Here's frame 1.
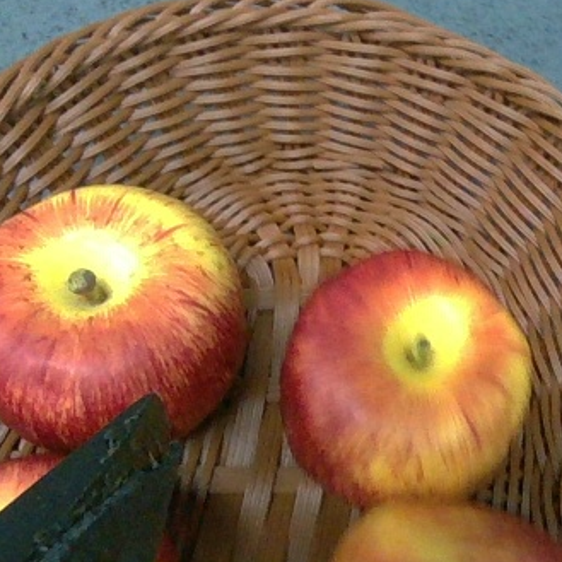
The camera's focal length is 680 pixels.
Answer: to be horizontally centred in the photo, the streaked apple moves right.
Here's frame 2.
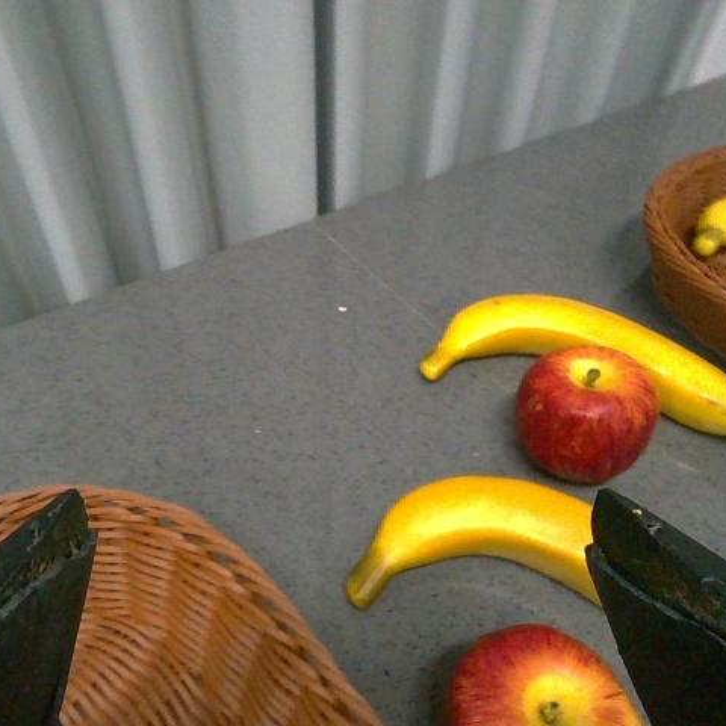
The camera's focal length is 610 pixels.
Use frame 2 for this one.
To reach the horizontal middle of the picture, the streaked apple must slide left.
